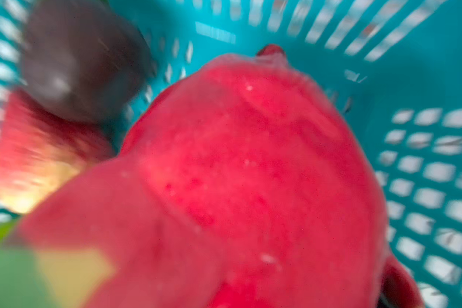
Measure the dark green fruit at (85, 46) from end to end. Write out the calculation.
Real size ≈ 5.3 cm
Opposite edges: (42, 105), (113, 11)
Size in the image = √((113 − 42)² + (105 − 11)²) = 118 px
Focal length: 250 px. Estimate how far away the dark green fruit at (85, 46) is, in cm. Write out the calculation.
Depth = focal length × real size / size in the image = 250 × 5.3 / 118 = 11.2 cm
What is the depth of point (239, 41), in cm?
14.4
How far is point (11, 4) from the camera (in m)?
0.13
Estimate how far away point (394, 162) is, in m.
0.12
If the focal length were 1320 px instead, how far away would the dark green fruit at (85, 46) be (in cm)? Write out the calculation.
Depth = focal length × real size / size in the image = 1320 × 5.3 / 118 = 59.3 cm
